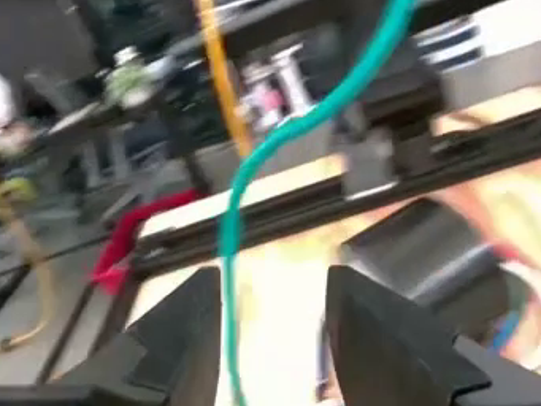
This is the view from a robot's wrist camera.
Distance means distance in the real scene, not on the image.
[INFO] the point at [95, 64]–the point at [397, 235] distance: 324.5 centimetres
[INFO] closest to lens, the point at [137, 329] or the point at [276, 265]: the point at [137, 329]
[INFO] the point at [95, 64] camera range: 322.2 centimetres
[INFO] closest between the point at [397, 235] and the point at [408, 191]: the point at [397, 235]
[INFO] the point at [3, 132] vs the point at [419, 241] nearer: the point at [419, 241]
